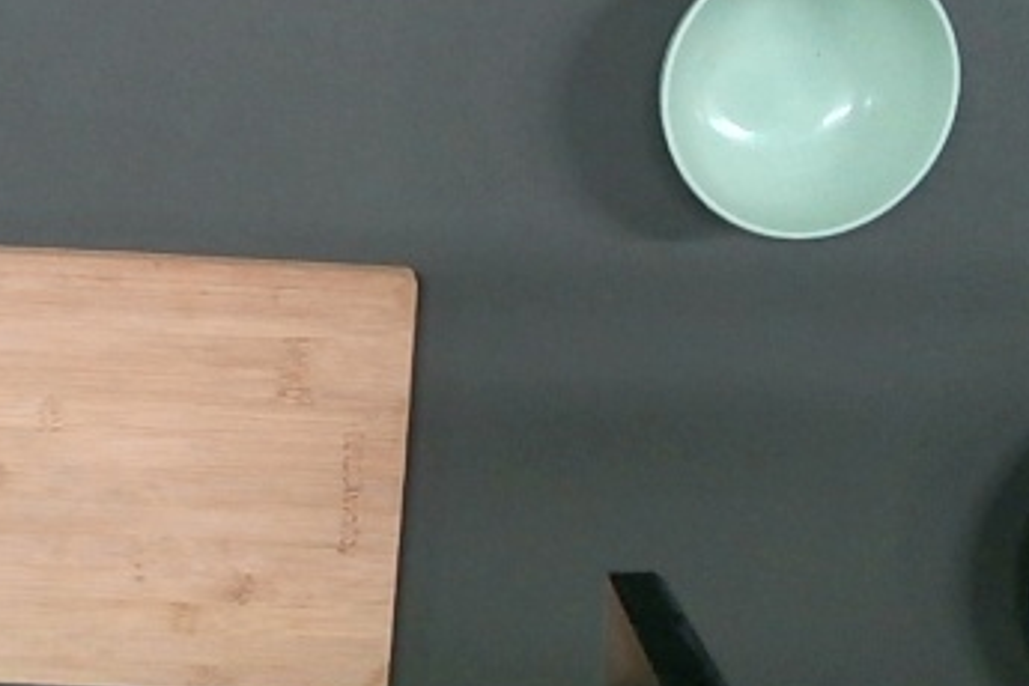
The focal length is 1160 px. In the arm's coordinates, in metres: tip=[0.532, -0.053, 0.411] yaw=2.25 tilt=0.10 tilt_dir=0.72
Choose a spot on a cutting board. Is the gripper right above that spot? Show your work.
Cutting board: pixel (132, 460)
Where the gripper would land: (318, 177)
Offset right in the image ≈ -0.099 m
Offset up in the image ≈ -0.144 m
Image right, in the arm's axes = (cos(yaw), sin(yaw)) = (cos(2.25), sin(2.25)) = (-0.628, 0.778)
Image up, in the arm's axes = (-sin(yaw), cos(yaw)) = (-0.778, -0.628)
Move = offset right × image right + offset up × image up = -0.099 × (-0.628, 0.778) + (-0.144) × (-0.778, -0.628) = (0.174, 0.013) m
Target = tip + move = (0.532, -0.053) + (0.174, 0.013) = (0.706, -0.040) m
Distance to move = √(0.174² + 0.013²) = 0.174 m
Lined up (within 0.02 m)? 0.174 ≥ 0.02, so no
